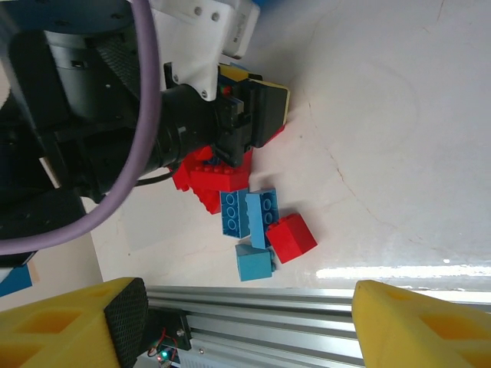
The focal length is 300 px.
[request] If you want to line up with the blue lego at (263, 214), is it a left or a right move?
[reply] right
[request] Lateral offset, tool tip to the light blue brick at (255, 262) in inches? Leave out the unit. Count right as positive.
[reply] 0.4
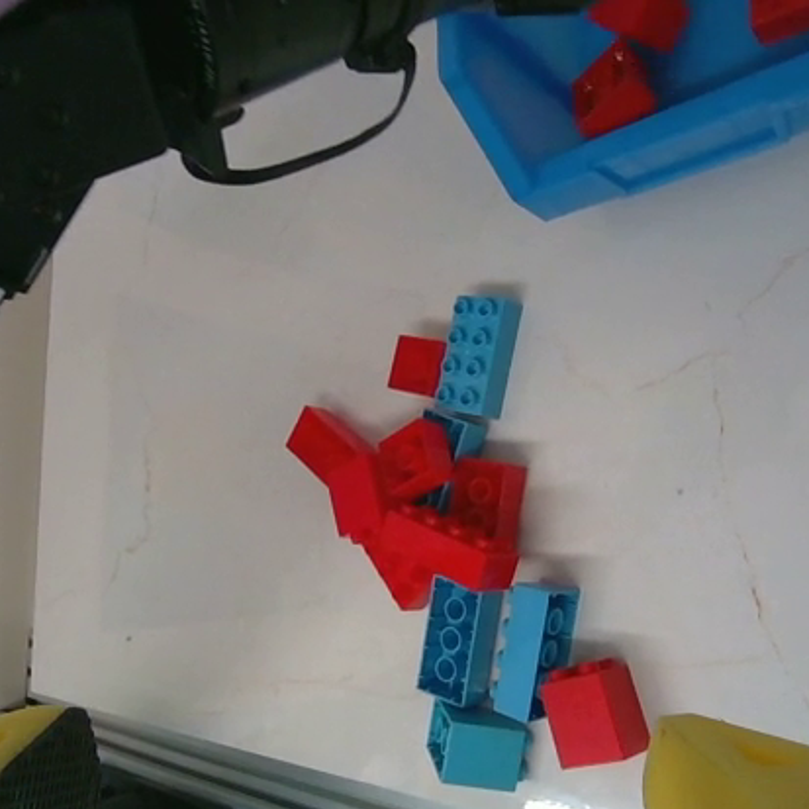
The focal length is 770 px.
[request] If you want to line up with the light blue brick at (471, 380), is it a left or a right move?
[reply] right
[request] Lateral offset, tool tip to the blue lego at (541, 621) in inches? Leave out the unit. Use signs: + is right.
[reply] 3.3
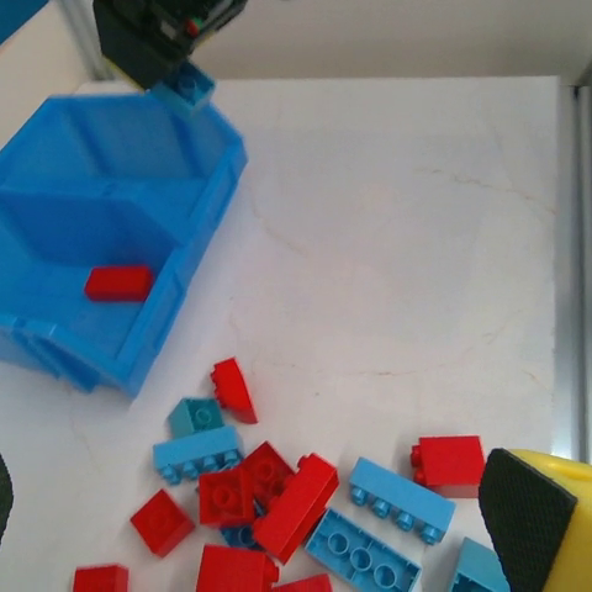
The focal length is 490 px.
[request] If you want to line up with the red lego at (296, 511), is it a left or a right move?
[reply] right
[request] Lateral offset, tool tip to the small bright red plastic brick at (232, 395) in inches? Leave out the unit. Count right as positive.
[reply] -0.2
